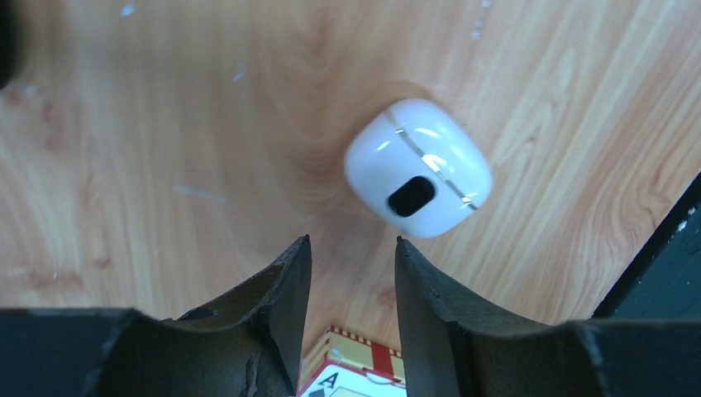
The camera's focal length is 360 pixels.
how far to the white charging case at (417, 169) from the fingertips Approximately 4.4cm
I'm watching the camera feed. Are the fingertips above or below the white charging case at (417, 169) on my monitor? Below
